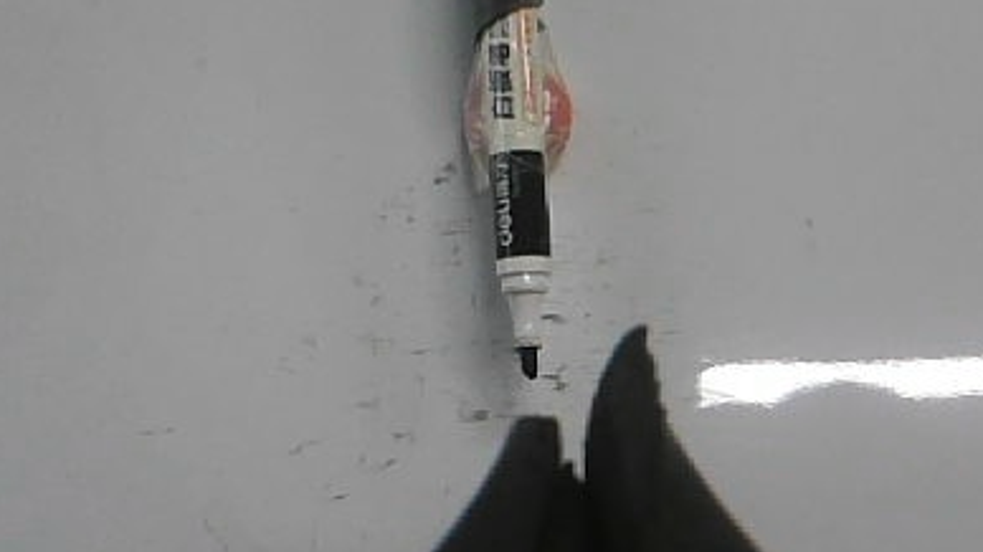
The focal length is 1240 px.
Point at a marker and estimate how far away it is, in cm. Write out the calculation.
Pixel: (510, 125)
Opposite edges: (462, 120), (571, 120)
Span in pixels = 571 - 462 = 109 px
Real span ~ 3.0 cm
Depth = focal length * real span / span in pixels = 1240 * 3.0 / 109 = 34.1 cm
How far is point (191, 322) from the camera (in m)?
0.341
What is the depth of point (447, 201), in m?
0.347
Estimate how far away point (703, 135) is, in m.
0.349
